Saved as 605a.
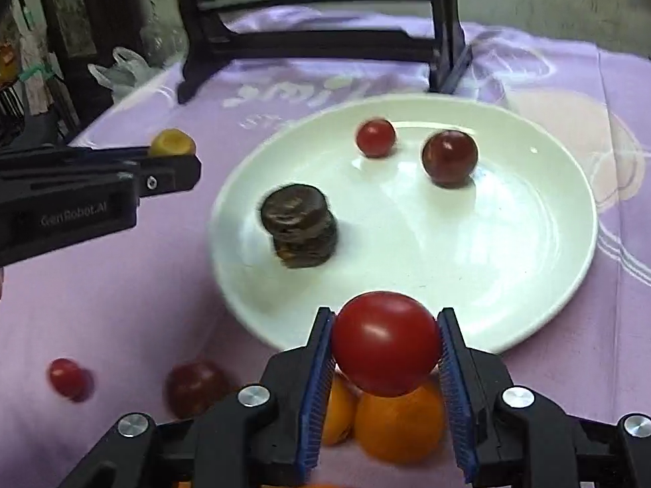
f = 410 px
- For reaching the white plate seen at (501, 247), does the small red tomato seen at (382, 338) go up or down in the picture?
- Up
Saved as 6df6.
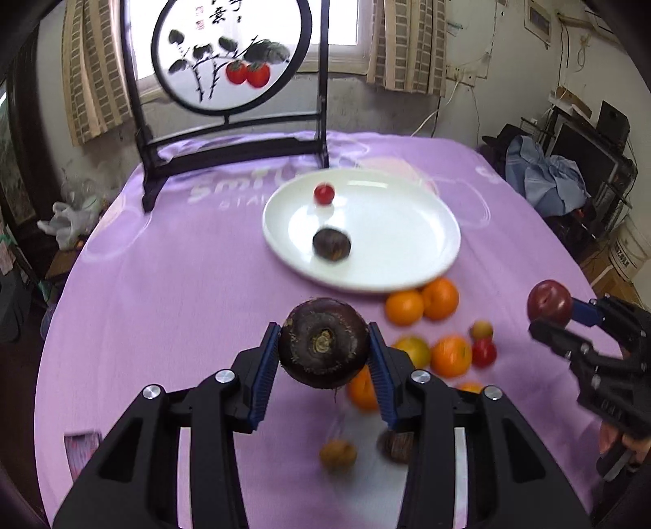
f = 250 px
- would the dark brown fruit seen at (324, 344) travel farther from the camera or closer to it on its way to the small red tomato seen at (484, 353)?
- Farther
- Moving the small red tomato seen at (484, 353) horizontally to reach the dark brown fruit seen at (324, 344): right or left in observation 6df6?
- Left
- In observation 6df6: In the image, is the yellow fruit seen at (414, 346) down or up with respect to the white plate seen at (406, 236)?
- Down
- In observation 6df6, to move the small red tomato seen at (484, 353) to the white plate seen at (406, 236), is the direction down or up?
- Up
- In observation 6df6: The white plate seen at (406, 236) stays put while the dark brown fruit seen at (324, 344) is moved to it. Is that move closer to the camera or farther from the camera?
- Farther
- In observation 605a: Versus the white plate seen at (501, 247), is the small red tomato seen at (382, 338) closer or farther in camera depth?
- Closer
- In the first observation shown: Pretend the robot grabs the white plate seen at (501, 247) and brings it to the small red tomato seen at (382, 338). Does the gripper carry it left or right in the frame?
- Left
